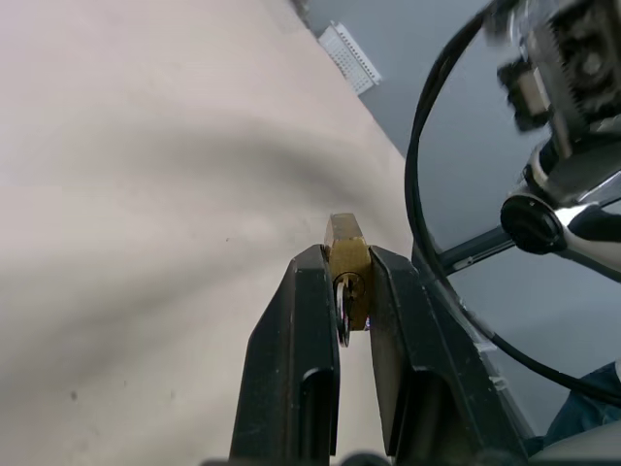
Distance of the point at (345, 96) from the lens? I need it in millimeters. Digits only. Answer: 565
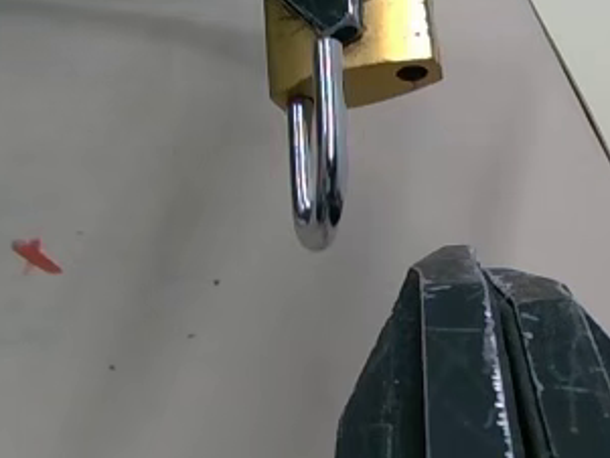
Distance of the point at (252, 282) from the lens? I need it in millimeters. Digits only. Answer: 247
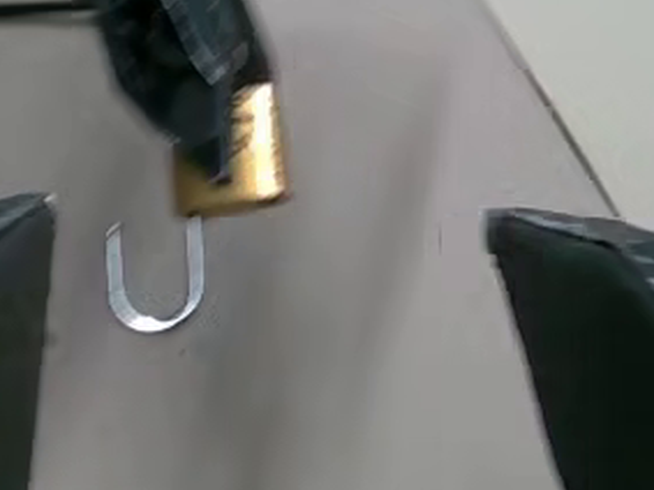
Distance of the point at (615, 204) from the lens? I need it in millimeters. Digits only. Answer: 349
